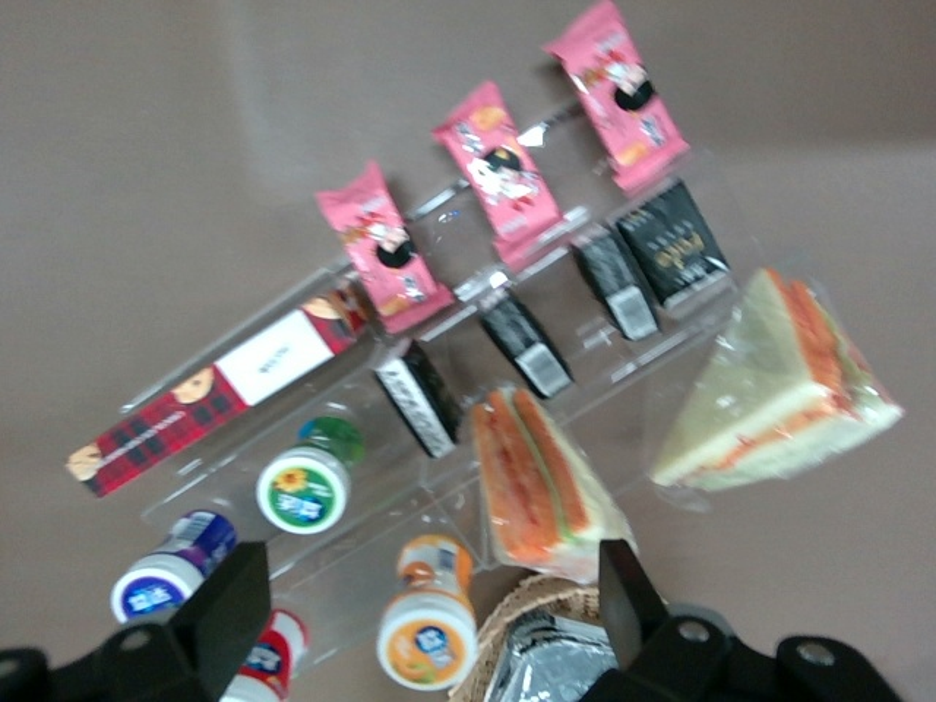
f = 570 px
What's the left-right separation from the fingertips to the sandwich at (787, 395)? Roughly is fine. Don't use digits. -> sixteen centimetres right
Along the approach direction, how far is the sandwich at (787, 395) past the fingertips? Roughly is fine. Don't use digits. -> twelve centimetres
